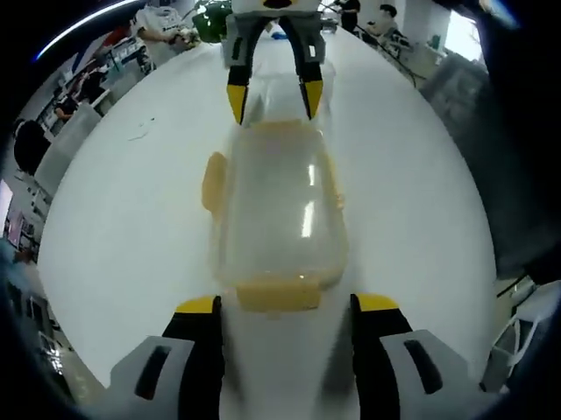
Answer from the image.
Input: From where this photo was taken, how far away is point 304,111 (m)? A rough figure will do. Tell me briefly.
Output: The image puts point 304,111 at a depth of 0.24 m.
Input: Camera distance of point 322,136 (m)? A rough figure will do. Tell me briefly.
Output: The range from the camera to point 322,136 is 0.21 m.
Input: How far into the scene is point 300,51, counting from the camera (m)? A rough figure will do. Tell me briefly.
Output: Point 300,51 has a depth from the camera of 0.14 m.
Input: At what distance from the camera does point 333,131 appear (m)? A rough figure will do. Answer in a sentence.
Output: From the viewpoint of this photo, point 333,131 is 0.21 m away.
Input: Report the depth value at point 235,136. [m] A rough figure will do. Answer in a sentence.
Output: The estimated depth of point 235,136 from the camera is 0.22 m.
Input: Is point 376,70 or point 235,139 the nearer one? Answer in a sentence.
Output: Looking at point 376,70 and point 235,139, the camera sits closer to point 235,139.
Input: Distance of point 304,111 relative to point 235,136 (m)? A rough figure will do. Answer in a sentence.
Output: The direct distance between point 235,136 and point 304,111 works out to 0.10 m.
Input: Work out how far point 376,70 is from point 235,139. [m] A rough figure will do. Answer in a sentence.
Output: The direct distance between point 376,70 and point 235,139 works out to 0.43 m.
